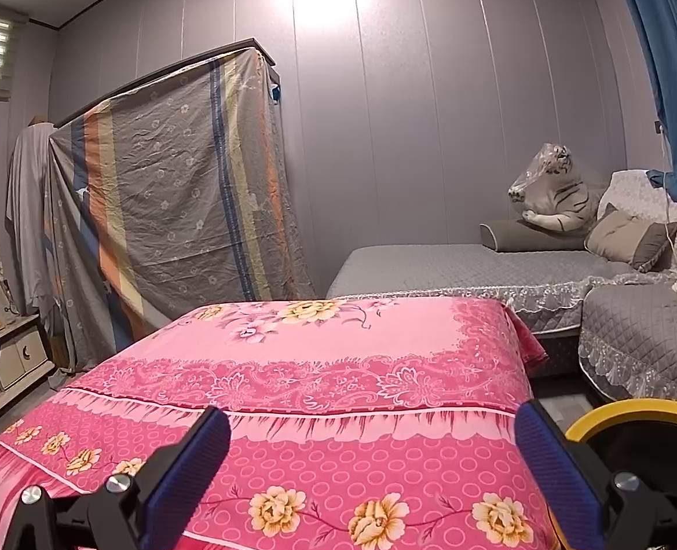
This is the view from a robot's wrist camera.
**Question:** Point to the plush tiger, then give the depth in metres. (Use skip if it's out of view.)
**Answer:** (551, 192), 1.7 m

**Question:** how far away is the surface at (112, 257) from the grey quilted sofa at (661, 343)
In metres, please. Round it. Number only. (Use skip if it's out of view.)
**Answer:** 2.4

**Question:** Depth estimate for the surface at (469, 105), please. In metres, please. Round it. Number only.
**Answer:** 1.9

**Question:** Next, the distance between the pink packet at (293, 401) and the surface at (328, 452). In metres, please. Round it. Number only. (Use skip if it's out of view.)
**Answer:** skip

